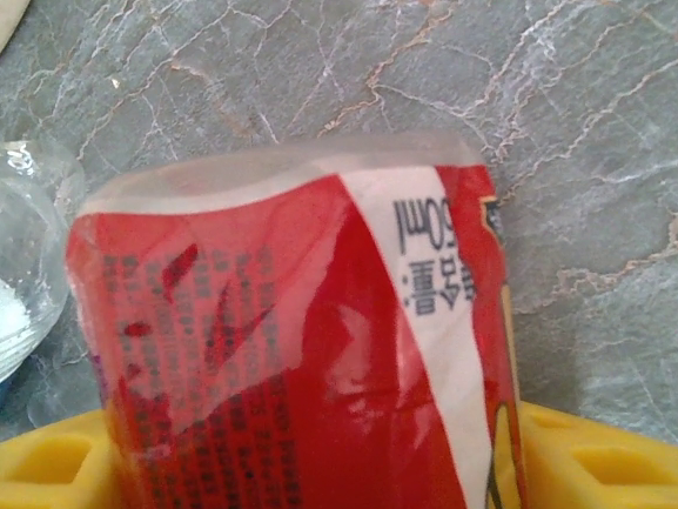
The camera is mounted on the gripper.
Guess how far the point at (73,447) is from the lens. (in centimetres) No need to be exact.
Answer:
7 cm
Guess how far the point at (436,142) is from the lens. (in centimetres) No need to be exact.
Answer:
9 cm
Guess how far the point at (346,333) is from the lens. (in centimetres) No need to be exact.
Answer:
5 cm
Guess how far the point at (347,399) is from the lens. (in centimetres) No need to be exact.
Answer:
5 cm
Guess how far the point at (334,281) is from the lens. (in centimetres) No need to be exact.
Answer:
5 cm
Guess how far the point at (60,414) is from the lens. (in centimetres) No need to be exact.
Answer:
13 cm
